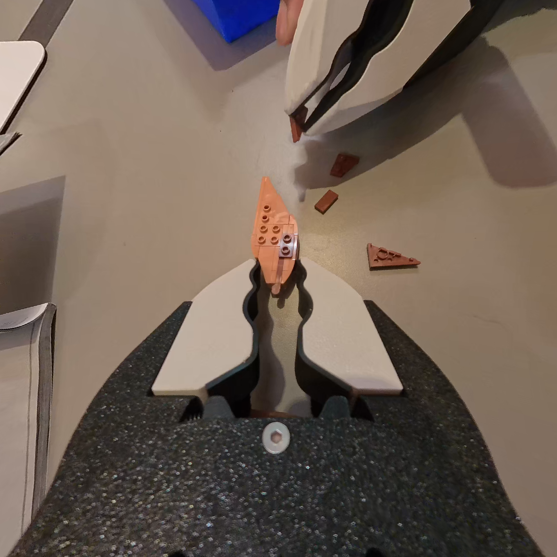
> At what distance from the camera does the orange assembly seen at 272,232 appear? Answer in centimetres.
14.5 centimetres
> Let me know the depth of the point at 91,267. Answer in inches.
6.9 inches
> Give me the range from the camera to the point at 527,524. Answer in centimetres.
10.5 centimetres
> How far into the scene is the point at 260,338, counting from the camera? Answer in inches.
5.7 inches
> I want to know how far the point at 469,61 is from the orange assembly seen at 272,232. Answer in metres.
0.197 metres
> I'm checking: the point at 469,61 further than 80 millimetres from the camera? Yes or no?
Yes
